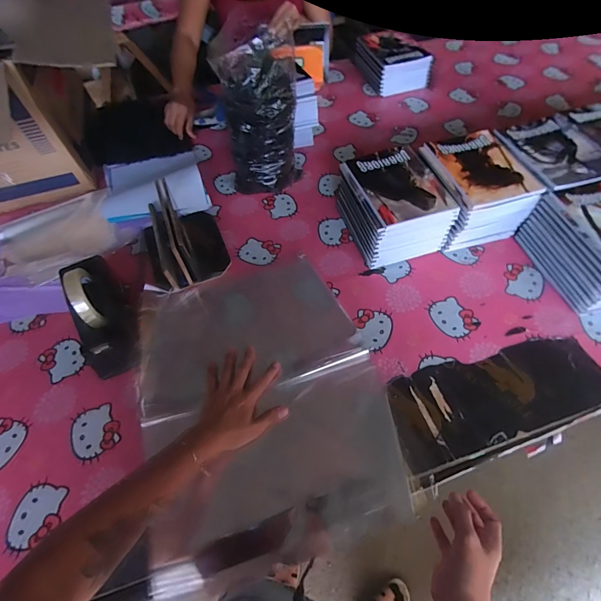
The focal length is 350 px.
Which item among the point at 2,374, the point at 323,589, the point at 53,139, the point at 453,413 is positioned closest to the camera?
the point at 453,413

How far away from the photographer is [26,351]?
0.658 meters

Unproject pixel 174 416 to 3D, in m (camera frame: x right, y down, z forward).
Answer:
(-0.207, 0.192, 0.574)

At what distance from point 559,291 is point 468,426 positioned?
33.3cm

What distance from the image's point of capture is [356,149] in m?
0.958

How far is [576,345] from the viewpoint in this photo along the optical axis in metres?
0.610

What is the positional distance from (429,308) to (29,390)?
0.739m

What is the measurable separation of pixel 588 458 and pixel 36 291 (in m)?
1.847

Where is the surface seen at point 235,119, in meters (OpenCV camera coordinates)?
(-0.135, -0.377, 0.724)

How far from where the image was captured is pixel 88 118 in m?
1.085

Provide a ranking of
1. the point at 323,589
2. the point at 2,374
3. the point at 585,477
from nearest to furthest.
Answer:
the point at 2,374
the point at 323,589
the point at 585,477

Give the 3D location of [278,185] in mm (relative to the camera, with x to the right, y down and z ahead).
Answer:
(-55, -286, 870)

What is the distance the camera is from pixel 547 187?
25.78 inches

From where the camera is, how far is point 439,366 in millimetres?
600

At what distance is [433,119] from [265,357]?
2.833 feet

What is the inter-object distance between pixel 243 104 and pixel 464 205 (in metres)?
0.467

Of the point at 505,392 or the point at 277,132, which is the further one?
the point at 277,132

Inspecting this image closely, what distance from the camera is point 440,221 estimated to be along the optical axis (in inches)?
26.37

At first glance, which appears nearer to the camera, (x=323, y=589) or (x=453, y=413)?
(x=453, y=413)

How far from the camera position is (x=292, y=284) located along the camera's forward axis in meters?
0.710

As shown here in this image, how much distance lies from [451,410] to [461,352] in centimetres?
10.8

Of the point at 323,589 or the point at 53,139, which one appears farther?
the point at 323,589

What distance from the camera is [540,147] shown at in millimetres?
727
